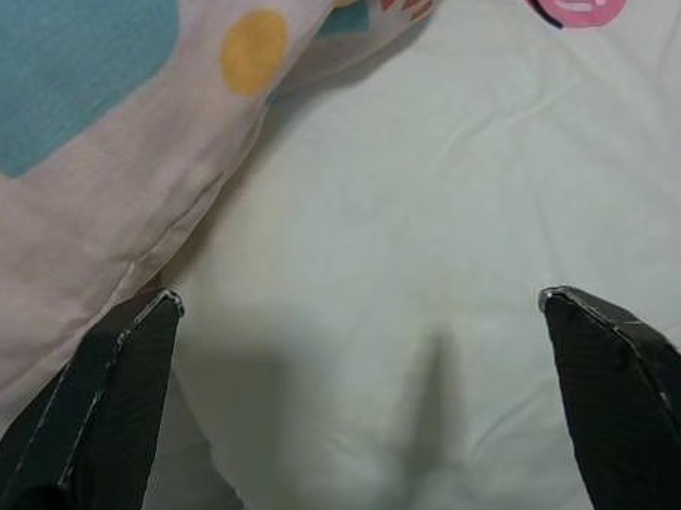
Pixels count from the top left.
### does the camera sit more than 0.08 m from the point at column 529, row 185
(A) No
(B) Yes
(B) Yes

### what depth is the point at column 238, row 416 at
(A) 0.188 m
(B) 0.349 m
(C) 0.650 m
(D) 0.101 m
(A) 0.188 m

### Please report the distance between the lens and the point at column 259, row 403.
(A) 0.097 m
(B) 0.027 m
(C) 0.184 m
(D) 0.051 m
(C) 0.184 m

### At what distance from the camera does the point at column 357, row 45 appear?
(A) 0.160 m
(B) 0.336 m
(A) 0.160 m

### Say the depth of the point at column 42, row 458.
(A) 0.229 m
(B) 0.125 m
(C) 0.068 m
(C) 0.068 m

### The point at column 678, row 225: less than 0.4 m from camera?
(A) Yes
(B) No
(A) Yes

